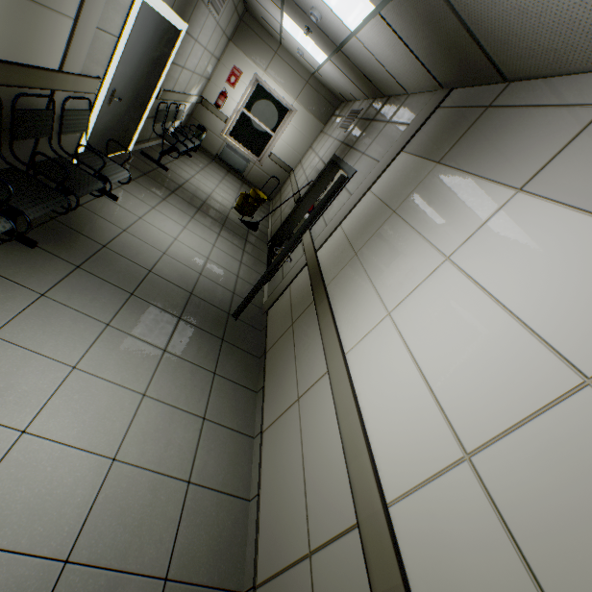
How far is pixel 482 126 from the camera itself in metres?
2.26

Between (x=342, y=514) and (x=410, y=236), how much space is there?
1832mm

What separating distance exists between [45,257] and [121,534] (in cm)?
228

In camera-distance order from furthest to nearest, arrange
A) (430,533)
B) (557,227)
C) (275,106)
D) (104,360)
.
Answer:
(275,106) > (104,360) > (557,227) > (430,533)

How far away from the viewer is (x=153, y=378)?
249cm

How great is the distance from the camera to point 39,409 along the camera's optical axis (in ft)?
6.08

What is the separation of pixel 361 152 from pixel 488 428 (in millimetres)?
4137

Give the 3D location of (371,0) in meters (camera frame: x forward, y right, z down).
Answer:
(2.69, 0.67, -2.60)

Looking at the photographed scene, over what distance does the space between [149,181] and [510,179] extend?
5.14 m

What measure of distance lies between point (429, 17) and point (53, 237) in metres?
3.67

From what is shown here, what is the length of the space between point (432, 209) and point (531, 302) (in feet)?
3.77

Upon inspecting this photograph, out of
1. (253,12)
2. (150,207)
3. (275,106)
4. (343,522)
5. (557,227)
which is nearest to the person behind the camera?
(557,227)

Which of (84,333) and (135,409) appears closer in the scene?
(135,409)

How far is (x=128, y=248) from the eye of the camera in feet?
11.5

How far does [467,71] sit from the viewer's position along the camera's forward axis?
2525 mm

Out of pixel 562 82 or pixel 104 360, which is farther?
pixel 104 360

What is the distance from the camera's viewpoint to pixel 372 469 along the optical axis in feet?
4.86

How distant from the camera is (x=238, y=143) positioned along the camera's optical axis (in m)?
8.74

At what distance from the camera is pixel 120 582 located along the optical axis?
154cm

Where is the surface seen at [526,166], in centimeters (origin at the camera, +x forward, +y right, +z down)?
(172, 130, -73)

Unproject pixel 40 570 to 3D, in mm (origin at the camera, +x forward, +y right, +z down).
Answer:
(1411, -1154, 1242)

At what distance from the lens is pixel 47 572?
4.66ft

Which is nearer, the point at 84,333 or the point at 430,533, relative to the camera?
the point at 430,533
